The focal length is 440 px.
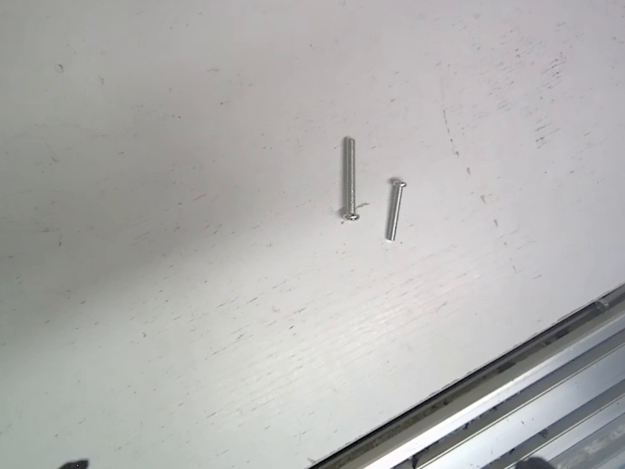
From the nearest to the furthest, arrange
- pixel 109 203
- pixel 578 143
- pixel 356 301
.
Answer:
pixel 109 203
pixel 356 301
pixel 578 143

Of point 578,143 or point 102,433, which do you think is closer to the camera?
point 102,433

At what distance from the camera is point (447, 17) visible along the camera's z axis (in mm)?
256

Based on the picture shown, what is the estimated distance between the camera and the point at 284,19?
238 millimetres

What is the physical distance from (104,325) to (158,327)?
27 millimetres

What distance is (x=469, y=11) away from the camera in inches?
10.17

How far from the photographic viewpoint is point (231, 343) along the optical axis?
24.2 centimetres

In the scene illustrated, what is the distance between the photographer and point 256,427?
0.247 m

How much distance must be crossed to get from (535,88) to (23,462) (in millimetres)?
349

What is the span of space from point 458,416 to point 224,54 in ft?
0.790

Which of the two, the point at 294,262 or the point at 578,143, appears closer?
the point at 294,262

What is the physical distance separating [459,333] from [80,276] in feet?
0.714

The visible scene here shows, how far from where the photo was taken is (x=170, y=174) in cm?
23.1

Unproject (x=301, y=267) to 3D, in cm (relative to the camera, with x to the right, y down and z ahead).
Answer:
(-0.6, 1.7, 24.7)

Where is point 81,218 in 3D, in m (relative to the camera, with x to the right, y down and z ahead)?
(-0.119, -0.008, 0.224)

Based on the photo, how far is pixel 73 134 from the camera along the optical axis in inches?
8.72

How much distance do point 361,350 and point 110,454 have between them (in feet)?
0.479

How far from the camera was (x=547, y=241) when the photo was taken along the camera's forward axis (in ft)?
0.907

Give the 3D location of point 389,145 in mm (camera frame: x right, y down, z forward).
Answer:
(45, -48, 253)

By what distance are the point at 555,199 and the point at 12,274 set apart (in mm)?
312

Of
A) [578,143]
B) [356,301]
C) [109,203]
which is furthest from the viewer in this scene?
[578,143]

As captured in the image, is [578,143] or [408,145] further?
[578,143]

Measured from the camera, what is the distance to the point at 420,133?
0.257 metres
